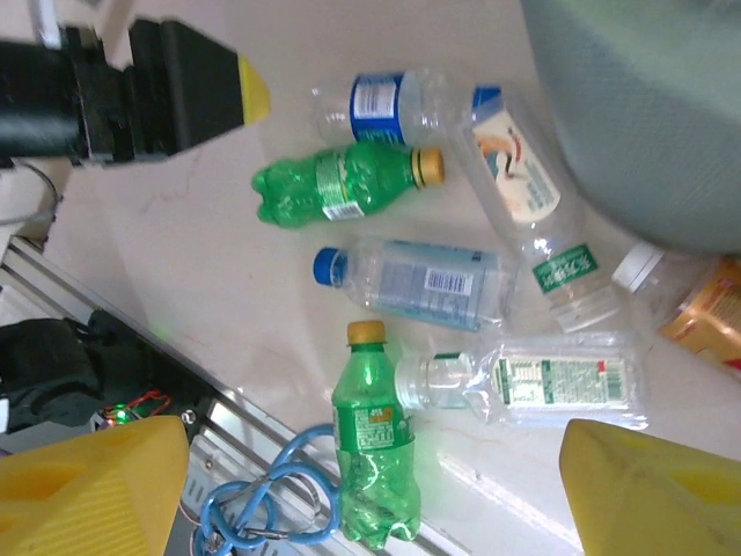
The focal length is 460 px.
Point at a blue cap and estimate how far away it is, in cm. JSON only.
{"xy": [325, 260], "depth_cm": 36.8}
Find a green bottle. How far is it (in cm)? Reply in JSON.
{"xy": [345, 182], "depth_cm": 35.0}
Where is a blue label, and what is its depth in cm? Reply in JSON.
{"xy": [374, 99], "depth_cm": 34.8}
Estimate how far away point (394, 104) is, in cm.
34.2
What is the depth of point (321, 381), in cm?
40.4
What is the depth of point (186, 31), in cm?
20.8
